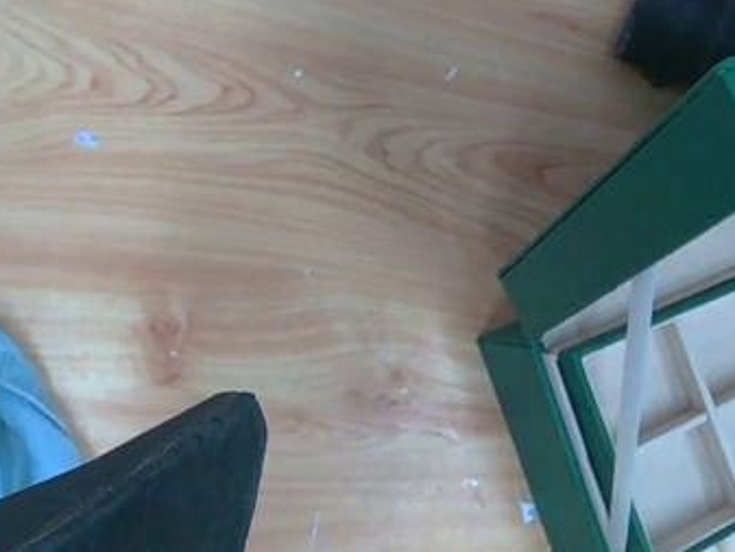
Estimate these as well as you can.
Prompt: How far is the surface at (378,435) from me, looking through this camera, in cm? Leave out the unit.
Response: 39.2

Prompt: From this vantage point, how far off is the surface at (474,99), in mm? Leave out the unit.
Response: 405

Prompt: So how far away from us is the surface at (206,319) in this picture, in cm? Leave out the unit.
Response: 37.8

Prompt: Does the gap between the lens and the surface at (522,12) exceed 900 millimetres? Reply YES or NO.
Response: NO

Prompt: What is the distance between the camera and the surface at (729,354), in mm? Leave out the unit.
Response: 373

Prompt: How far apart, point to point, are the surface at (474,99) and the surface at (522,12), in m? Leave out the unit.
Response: 0.046

